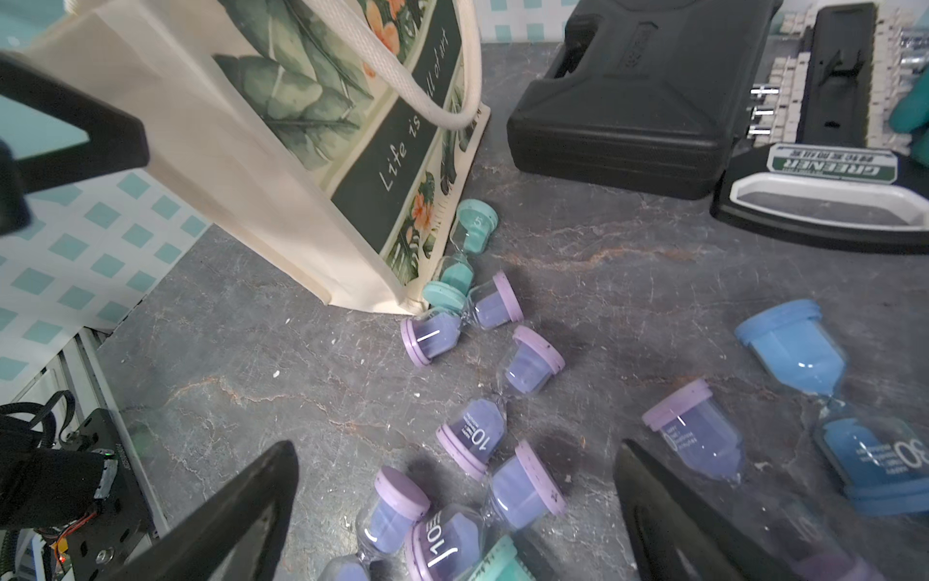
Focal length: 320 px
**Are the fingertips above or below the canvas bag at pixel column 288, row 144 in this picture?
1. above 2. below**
2

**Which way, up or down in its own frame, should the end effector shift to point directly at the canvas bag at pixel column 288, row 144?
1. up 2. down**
1

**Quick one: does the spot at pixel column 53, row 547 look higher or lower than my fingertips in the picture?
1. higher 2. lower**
2

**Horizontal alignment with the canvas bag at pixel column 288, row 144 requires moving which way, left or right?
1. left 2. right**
1

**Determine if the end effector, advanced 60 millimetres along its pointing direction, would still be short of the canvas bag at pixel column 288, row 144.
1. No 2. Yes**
2

